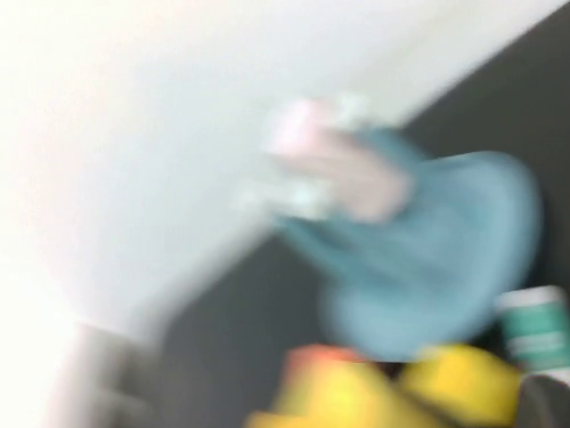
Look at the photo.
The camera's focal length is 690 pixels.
Is the spot at <540, 272> farther from the camera than the spot at <343, 27>, or is it the other way around?

The spot at <343, 27>.

Compared with the spot at <136, 363>, is the spot at <368, 55> closer to the camera?

Yep.

The spot at <54, 154> is how far from the spot at <136, 363>?

Approx. 12.1 inches.

Estimate depth: the spot at <54, 154>.

Approx. 26.3 inches.

Would you say the spot at <356, 69> lies more than 50 inches from where the camera is?

Nope.

Give me the range from the camera to the spot at <216, 41>.

Approx. 22.7 inches.

Straight-line distance, the spot at <356, 69> to the spot at <368, 55>?

Approx. 0.6 inches.

